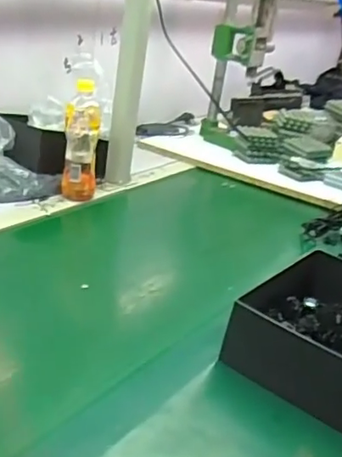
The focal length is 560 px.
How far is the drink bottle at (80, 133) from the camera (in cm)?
104.8
